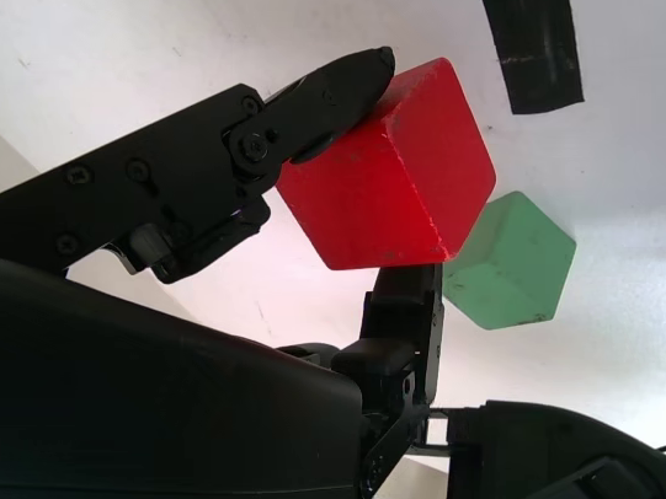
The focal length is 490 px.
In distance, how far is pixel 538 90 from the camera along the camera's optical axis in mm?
203

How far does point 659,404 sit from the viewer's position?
13.24 inches

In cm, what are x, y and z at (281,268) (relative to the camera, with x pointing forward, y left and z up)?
(44.8, 4.8, -1.8)

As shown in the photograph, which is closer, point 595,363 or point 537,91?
point 537,91

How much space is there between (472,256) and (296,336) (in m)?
0.361

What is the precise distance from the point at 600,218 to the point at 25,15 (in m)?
0.384

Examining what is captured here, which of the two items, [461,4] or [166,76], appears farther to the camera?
[166,76]

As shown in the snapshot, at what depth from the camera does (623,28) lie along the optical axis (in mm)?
171

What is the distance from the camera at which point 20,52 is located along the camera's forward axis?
37.3 centimetres

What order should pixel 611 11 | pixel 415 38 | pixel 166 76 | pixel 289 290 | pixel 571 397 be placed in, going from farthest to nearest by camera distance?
pixel 289 290, pixel 571 397, pixel 166 76, pixel 415 38, pixel 611 11

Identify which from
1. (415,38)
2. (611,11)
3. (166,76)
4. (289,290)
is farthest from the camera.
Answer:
(289,290)

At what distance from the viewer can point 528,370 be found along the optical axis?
387 mm

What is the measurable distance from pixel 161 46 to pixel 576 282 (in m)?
0.280

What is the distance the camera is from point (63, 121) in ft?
1.397

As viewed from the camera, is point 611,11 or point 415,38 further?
point 415,38

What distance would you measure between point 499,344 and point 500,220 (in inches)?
6.60

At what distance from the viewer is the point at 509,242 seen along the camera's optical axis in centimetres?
23.5

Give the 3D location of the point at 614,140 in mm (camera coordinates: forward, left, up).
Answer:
(205, -118, 46)

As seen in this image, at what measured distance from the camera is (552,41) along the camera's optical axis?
0.607 feet

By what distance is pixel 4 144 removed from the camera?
0.552 meters

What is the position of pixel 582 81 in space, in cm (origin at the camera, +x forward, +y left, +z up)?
(19.2, -9.8, 6.6)

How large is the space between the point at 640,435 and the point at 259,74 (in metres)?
0.393

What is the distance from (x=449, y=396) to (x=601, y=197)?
0.335 m
